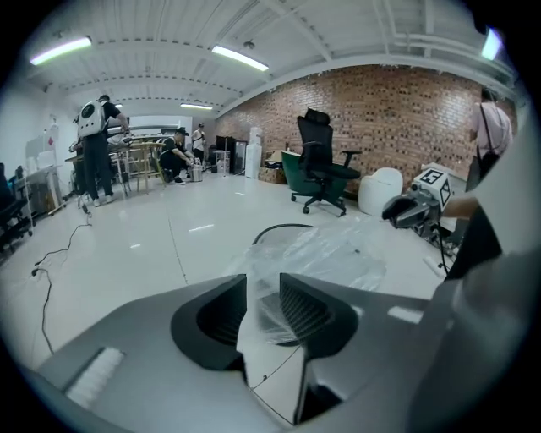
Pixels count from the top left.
- Can you tell if the spot at pixel x=270, y=138 is more than 490cm away from the camera? Write 1 for yes and 0 for no.
- 0
- How far would I have to move to get from the spot at pixel x=306, y=159 to the spot at pixel x=253, y=222 in a straight line? Roughly is fine.
- 77cm
- Give the depth of the spot at pixel x=306, y=159 relative to the camera. Roughly is fine.
- 111cm
- what is distance of the spot at pixel x=177, y=241 to the camera
Roughly is fine.
- 62cm
- Quick one: depth of the spot at pixel x=294, y=210? Roughly is fine.
- 123cm
- Answer this for the image: the spot at pixel x=253, y=222 closer to the camera than the spot at pixel x=323, y=104? Write 1 for yes and 0 for no.
- 1
- Range to the spot at pixel x=154, y=246? Roughly is fine.
- 55cm
